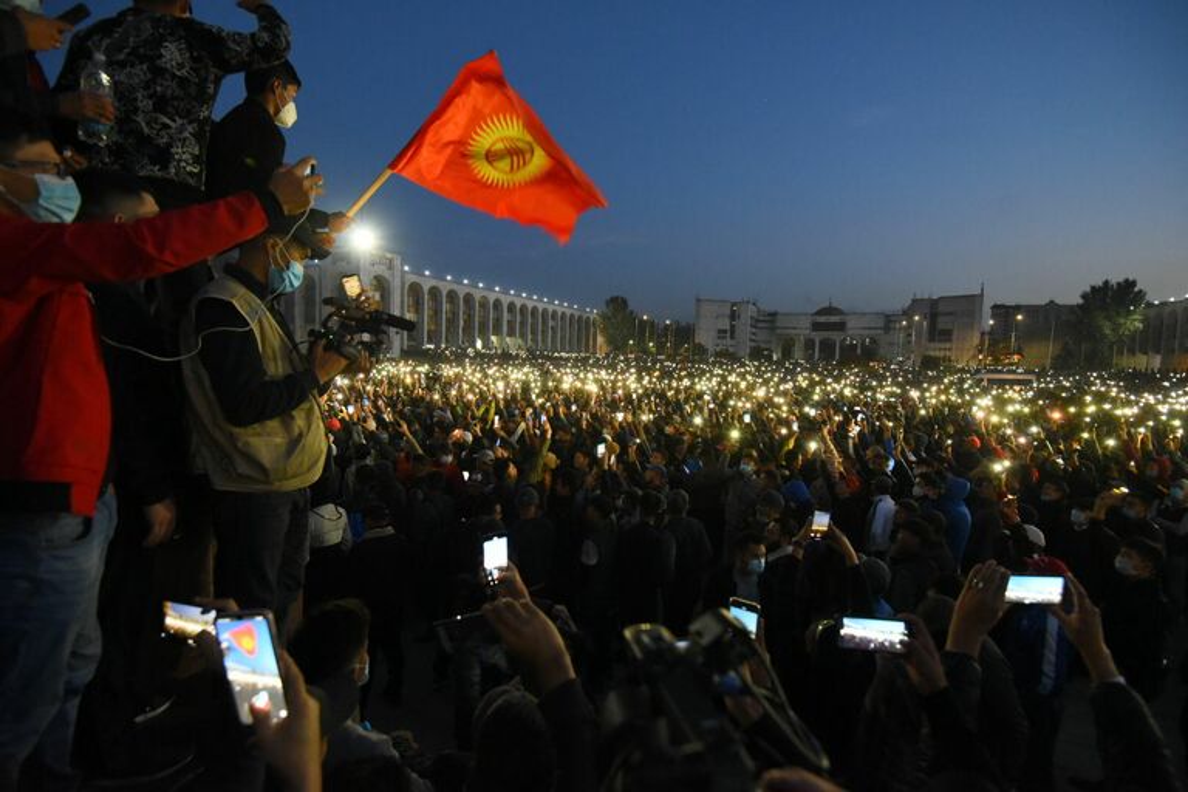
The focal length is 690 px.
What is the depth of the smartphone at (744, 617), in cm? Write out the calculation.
Edge pixels: (730, 599), (759, 629)
Real span across the view ≈ 24.2 cm
Span in pixels = sqrt((759 - 730)^2 + (629 - 599)^2) = 42 px
Distance = focal length * real span / span in pixels = 690 * 24.2 / 42 = 397.6 cm
